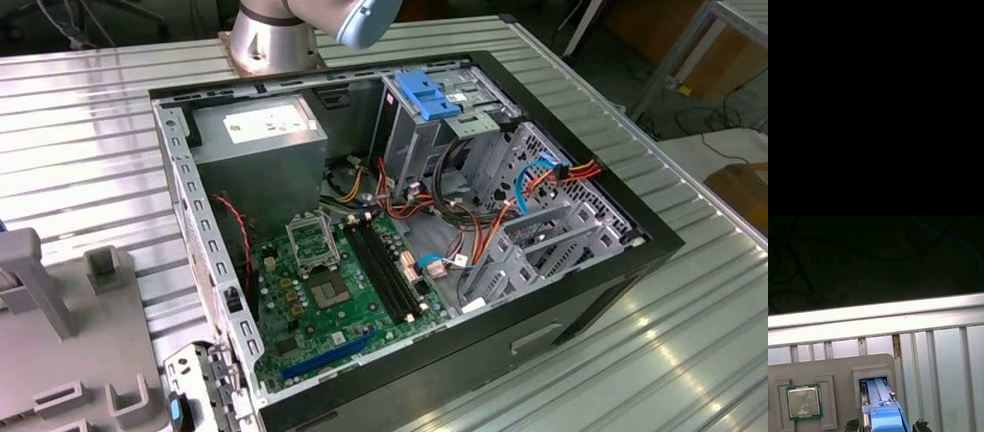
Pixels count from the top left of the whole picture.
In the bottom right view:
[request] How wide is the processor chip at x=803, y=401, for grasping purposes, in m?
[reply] That'd be about 0.037 metres.
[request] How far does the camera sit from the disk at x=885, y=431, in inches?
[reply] The disk at x=885, y=431 sits about 5.0 inches away.
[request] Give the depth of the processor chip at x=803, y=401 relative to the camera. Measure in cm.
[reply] 26.4 centimetres from the camera.
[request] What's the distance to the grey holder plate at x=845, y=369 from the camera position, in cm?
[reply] 27.8 centimetres, roughly.
